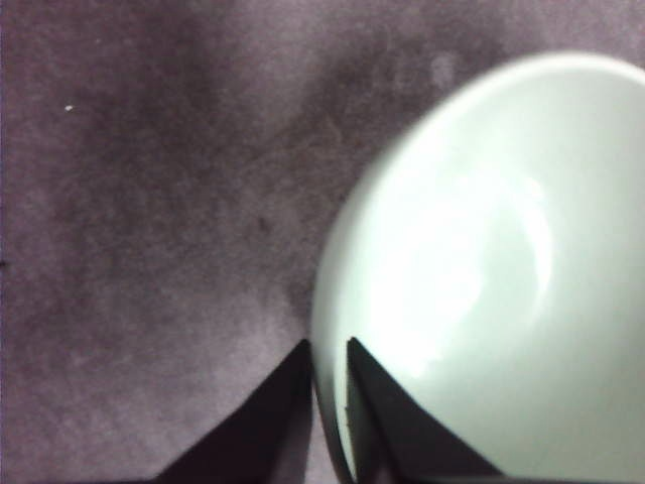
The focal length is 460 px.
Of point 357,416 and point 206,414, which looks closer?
point 357,416

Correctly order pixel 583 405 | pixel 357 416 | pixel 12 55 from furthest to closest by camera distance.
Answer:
pixel 583 405, pixel 12 55, pixel 357 416

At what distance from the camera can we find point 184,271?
0.474 feet

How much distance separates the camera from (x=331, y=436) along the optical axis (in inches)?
3.98

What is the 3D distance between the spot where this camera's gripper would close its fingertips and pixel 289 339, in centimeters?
3.7

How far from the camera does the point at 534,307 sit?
15.9cm

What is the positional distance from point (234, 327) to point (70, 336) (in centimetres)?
4.8

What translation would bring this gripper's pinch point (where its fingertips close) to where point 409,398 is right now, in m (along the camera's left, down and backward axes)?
(-0.014, 0.001, 0.034)

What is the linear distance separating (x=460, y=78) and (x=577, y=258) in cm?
7.7

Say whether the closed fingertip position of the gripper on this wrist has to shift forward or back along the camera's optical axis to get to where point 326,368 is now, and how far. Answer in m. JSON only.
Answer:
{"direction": "back", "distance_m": 0.017}

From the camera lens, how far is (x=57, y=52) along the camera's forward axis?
13.0 centimetres

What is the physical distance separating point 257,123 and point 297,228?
0.120 feet

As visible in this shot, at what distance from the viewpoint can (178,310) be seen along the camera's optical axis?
145 millimetres

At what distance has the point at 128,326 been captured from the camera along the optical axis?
141 millimetres

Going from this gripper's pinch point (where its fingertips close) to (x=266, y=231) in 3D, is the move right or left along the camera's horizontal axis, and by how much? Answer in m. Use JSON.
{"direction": "left", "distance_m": 0.022}

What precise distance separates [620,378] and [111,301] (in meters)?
0.163

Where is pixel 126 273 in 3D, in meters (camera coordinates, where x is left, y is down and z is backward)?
(0.062, 0.009, -0.139)

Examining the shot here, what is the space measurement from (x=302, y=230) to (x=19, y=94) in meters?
0.090

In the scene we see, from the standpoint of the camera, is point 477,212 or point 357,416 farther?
point 477,212

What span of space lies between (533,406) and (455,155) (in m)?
0.086

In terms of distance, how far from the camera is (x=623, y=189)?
14.3 cm

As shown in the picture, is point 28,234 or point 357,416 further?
point 28,234

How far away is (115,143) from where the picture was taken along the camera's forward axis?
136mm

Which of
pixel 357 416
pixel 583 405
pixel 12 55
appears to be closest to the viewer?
pixel 357 416

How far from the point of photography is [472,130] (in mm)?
137

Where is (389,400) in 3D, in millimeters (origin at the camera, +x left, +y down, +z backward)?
(-11, 30, -87)

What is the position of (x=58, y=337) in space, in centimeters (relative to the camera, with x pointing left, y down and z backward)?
(8.0, 2.8, -13.5)
